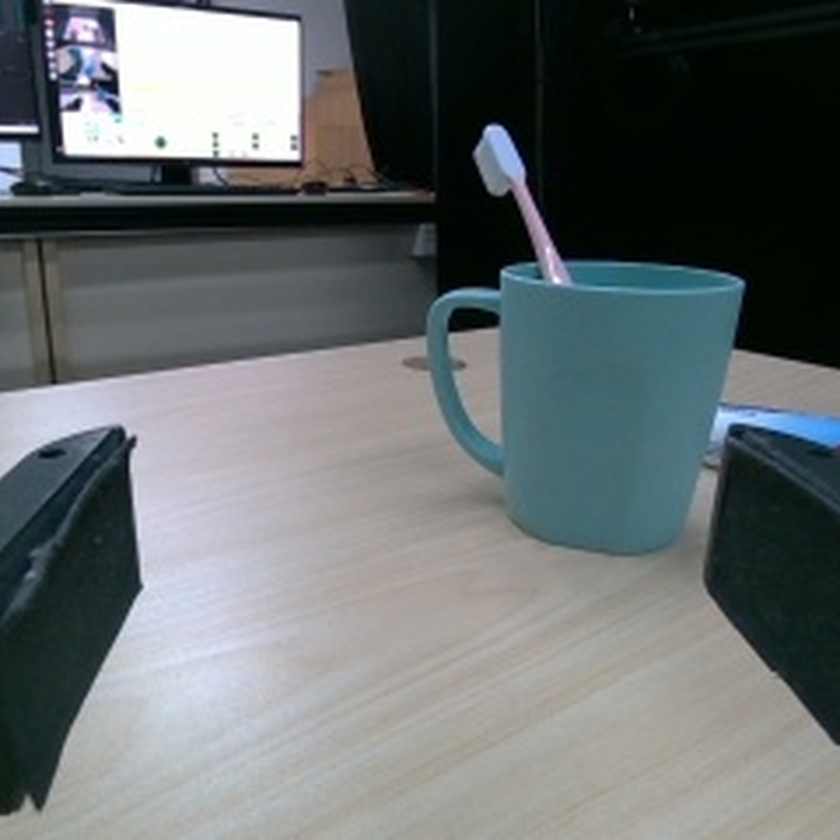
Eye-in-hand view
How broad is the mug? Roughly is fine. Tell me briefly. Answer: 11 cm, roughly.
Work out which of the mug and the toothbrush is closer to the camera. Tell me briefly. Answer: The mug is the nearer one.
